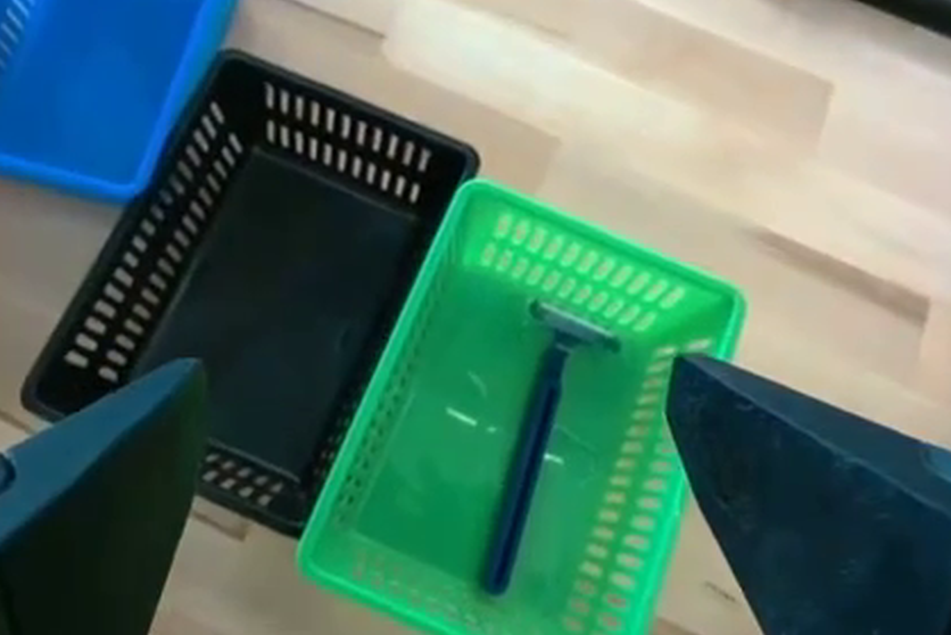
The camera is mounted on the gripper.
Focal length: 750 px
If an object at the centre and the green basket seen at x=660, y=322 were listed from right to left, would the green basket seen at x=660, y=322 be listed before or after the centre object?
Before.
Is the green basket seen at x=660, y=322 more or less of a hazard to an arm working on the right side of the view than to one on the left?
More.
